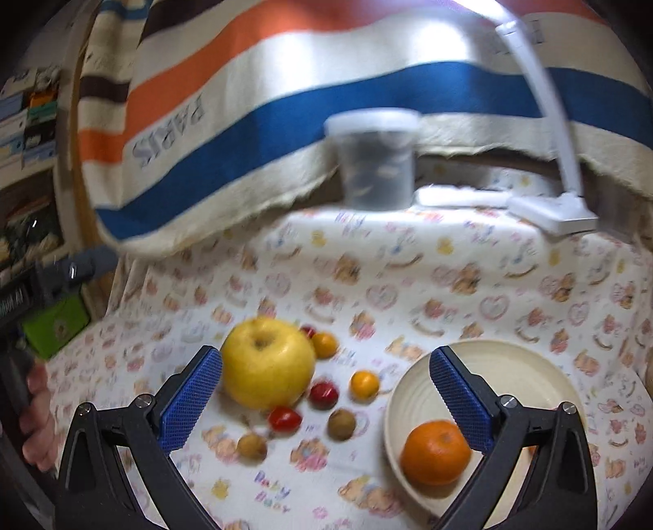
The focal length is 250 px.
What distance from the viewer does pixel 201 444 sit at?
0.166m

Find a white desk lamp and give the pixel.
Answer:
(555, 212)

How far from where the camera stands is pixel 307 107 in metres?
0.226

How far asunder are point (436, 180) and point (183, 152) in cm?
33.6

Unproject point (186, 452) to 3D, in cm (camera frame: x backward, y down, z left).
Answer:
(-15.5, 15.9, 12.5)

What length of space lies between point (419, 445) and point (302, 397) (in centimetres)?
12.7

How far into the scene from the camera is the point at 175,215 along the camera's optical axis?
0.914 ft

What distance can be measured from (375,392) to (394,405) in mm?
28

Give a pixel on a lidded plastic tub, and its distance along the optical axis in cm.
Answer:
(378, 159), 22.9 cm

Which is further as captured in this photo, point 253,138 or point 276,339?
point 253,138

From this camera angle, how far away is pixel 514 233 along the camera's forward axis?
19.6cm

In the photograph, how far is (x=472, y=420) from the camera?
0.065 metres

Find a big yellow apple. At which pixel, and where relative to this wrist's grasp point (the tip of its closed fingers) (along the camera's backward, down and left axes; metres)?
(267,363), offset (-0.052, 0.032, 0.047)

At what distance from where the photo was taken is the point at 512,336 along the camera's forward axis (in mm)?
231

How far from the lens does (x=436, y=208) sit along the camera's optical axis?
0.821 ft

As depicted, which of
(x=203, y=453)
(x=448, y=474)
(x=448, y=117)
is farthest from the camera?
(x=448, y=117)

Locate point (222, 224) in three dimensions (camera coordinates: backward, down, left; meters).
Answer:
(-0.269, -0.059, 0.121)

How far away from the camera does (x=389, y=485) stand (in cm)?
13.1

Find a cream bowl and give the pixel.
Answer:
[527,367]
